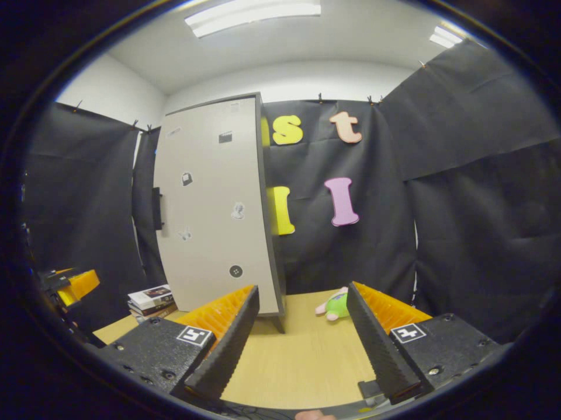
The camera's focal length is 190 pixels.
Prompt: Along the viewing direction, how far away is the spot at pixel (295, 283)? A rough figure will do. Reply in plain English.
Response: Somewhere near 110 centimeters.

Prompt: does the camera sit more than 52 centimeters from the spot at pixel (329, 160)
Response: yes

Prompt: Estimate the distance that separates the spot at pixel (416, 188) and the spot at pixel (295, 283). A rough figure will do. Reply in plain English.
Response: Somewhere around 102 centimeters.

